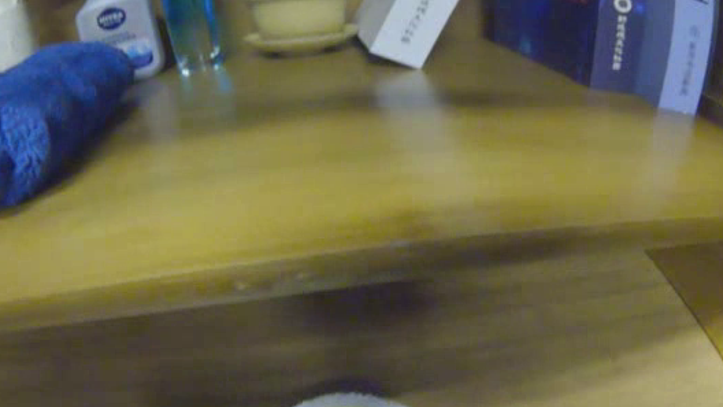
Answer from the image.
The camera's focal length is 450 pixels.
measured distance the cream lidded cup at 299,8 to the wooden countertop at 347,198 = 8.8 in
depth at the cream lidded cup at 299,8 = 11.2 in
the spot at pixel 260,150 ↔ the spot at pixel 348,215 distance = 2.4 in
Euclidean distance the spot at pixel 664,143 to the spot at pixel 477,240 = 5.4 in
3D dist the spot at pixel 299,163 to the spot at pixel 433,295 = 4.8 in
farther from camera (the spot at pixel 299,163 vs the wooden countertop at 347,198) = the spot at pixel 299,163
the spot at pixel 286,210 camera distance = 4.9 in
